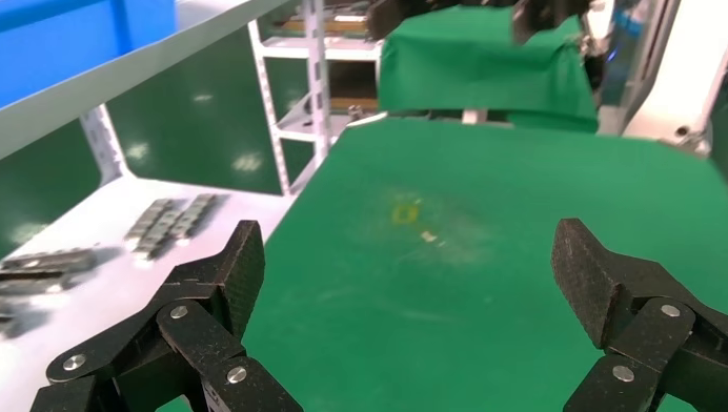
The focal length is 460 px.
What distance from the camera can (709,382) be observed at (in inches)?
3.80

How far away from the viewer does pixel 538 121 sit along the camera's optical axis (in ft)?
4.566

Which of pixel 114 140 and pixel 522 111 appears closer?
pixel 114 140

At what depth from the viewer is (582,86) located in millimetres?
1259

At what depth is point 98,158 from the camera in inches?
36.27

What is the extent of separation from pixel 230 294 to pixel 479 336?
1.257 ft

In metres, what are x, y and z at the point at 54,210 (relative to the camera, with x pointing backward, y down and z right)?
(-2.326, 0.024, -1.559)

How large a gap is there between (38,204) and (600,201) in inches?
104.44

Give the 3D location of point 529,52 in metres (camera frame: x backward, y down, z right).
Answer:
(-1.310, -0.448, 0.481)

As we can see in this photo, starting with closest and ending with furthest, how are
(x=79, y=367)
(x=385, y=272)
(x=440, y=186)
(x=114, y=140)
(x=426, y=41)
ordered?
(x=79, y=367) < (x=385, y=272) < (x=440, y=186) < (x=114, y=140) < (x=426, y=41)

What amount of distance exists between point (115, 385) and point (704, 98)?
6.852ft

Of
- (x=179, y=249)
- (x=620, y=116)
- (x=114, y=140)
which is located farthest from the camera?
(x=620, y=116)

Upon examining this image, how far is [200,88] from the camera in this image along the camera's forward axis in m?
3.312

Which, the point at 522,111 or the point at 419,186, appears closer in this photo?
the point at 419,186

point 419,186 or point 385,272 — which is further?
point 419,186

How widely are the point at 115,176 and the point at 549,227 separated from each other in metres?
0.841

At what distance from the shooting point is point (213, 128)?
2.799 metres

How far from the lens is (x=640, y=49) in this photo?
1.776 metres

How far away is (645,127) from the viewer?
1.769m

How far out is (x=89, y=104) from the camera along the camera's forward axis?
0.310 metres

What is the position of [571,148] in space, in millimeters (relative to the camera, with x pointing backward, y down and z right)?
(-742, -94, 342)

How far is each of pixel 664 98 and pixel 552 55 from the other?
0.731m

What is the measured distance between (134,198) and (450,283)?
66.8 cm
